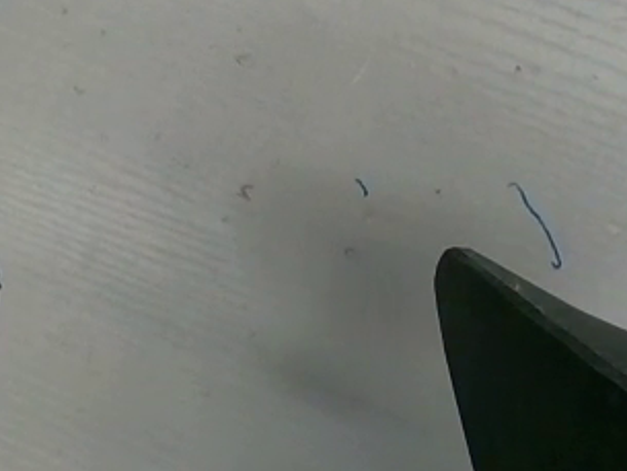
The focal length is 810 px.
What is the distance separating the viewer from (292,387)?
225 mm

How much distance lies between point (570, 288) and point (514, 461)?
3.96 inches

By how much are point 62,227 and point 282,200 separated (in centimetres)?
6.6

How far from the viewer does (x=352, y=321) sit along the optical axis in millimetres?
221

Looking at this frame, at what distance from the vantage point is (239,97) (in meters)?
0.219

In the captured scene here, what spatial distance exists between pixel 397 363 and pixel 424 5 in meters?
0.094

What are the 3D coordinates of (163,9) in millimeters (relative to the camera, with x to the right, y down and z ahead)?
(-42, -63, 220)

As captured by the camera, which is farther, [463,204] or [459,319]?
[463,204]

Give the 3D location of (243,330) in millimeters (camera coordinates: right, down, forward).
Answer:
(-20, 26, 226)

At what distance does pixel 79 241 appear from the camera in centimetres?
23.2

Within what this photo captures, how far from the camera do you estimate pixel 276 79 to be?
8.55 inches

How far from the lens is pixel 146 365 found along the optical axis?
9.13 inches

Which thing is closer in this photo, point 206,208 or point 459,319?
point 459,319

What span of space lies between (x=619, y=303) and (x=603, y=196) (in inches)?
1.05

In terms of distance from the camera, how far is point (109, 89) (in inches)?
8.87

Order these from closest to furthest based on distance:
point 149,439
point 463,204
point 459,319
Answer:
point 459,319, point 463,204, point 149,439

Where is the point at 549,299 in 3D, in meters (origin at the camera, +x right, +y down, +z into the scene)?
(0.034, 0.009, 0.124)

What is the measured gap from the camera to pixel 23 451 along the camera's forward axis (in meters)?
0.241

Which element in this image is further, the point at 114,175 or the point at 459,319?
the point at 114,175

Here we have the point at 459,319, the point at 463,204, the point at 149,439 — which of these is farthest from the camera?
the point at 149,439

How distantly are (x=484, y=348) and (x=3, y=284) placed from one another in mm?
159

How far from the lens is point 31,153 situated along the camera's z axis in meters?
0.231

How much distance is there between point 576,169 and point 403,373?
0.068 metres
